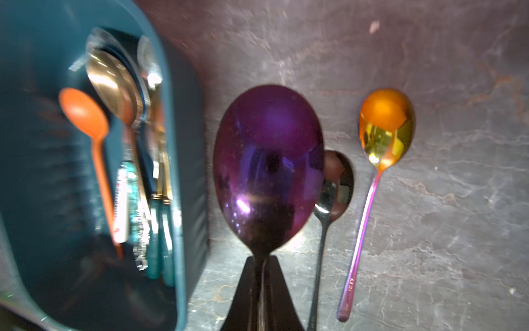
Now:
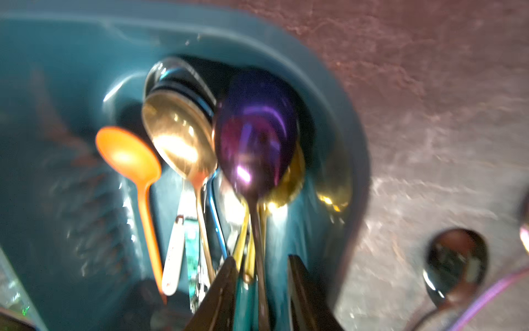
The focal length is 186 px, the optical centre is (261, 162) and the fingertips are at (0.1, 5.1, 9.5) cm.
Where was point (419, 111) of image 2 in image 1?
[270, 60]
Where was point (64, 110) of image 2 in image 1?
[40, 73]
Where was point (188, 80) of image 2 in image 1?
[113, 45]
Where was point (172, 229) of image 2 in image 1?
[118, 174]
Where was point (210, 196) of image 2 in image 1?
[141, 135]
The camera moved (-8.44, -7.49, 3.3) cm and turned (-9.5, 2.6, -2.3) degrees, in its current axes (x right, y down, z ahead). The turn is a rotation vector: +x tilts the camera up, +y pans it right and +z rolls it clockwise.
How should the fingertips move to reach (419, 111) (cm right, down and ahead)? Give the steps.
In image 1: (270, 60)
Lens distortion: small
Corrected for the turn = (270, 60) rotated by (9.5, -2.6, 2.3) degrees = (267, 16)
Parallax in x = 267 - 419 = -152 px
Pixels from centre = 267 - 261 = 6 px
Depth = (focal length × move right - pixels from centre × move ahead) / parallax = (186 × (-8.44) - 6 × 3.3) / (-152) = (-1569.84 - 19.8) / (-152) = -1589.64 / (-152) = 10.5 cm
Right of the camera ≈ 9.0 cm
Down from the camera ≈ -2.6 cm
From the fingertips = (right, down, depth) - fingertips = (9.0, -2.6, 10.5) - (0.1, 5.1, 9.5) = (8.9, -7.7, 1.0) cm
If I closed now, would that point be between the fingertips? no
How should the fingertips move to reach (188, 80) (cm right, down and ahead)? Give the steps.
In image 1: (113, 45)
Lens distortion: small
Corrected for the turn = (113, 45) rotated by (9.5, -2.6, 2.3) degrees = (83, -18)
Parallax in x = 83 - 188 = -105 px
Pixels from centre = 83 - 261 = -178 px
Depth = (focal length × move right - pixels from centre × move ahead) / parallax = (186 × (-8.44) - (-178) × 3.3) / (-105) = (-1569.84 - (-587.4)) / (-105) = -982.44 / (-105) = 9.4 cm
Right of the camera ≈ -3.6 cm
Down from the camera ≈ -3.8 cm
From the fingertips = (right, down, depth) - fingertips = (-3.6, -3.8, 9.4) - (0.1, 5.1, 9.5) = (-3.7, -8.9, -0.1) cm
If I closed now, would that point be between the fingertips? no
